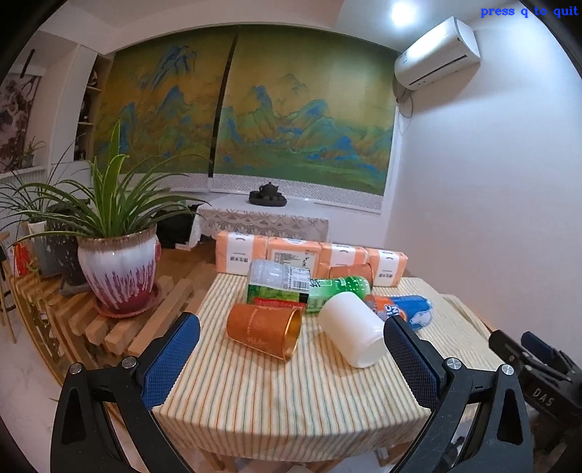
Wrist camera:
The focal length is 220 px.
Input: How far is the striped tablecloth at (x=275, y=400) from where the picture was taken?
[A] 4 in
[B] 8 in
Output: B
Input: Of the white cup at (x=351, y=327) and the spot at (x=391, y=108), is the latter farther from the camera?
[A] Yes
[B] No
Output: A
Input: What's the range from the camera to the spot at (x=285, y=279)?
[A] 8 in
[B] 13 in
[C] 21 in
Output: B
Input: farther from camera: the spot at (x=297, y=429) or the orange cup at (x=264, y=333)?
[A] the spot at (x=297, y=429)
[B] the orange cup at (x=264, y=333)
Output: B
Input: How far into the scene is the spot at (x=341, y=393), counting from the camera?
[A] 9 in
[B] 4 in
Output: A
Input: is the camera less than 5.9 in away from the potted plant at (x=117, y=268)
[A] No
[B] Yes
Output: A
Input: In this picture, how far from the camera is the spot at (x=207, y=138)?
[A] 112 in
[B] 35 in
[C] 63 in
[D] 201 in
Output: C
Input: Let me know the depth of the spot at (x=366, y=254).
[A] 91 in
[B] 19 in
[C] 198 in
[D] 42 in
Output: B
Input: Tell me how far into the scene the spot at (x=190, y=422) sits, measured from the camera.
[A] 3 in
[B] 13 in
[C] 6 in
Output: C
